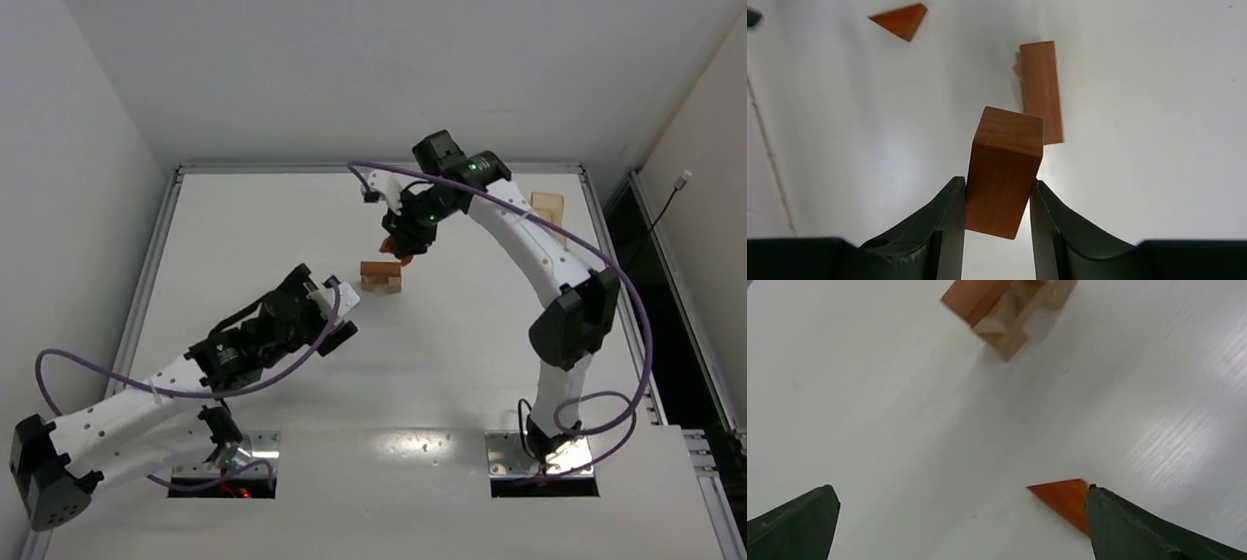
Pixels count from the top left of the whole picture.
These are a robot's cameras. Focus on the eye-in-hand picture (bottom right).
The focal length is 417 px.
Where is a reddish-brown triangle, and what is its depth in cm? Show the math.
Location: (1064, 502)
Edges: (1056, 512), (1082, 479)
Size in the image = √((1082 - 1056)² + (512 - 479)²) = 42 px
Physical size ≈ 2.9 cm
Distance from the camera = focal length × physical size / size in the image = 417 × 2.9 / 42 = 28.8 cm
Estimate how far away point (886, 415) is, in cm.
40.9
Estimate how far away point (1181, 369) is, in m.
0.305
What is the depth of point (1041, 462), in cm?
33.6
